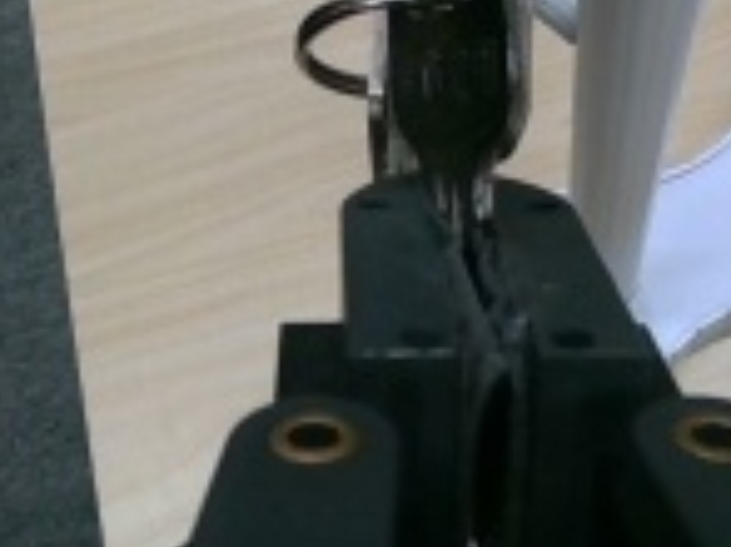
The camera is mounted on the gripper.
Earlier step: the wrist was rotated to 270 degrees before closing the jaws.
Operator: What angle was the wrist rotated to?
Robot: The wrist was rotated to 270 degrees.
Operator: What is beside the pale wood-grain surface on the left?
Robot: A dark grey textured surface
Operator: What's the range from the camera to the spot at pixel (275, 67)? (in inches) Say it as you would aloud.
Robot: Fourteen inches.
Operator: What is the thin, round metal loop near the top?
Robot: A metal ring
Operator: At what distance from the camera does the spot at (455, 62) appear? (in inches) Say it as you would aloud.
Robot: Four inches.
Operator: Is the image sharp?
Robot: No, it is rather blurry and lacks fine detail.
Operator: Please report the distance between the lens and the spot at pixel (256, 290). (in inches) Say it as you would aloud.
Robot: Thirteen inches.
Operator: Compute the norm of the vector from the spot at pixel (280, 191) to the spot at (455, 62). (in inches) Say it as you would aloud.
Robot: Nine inches.
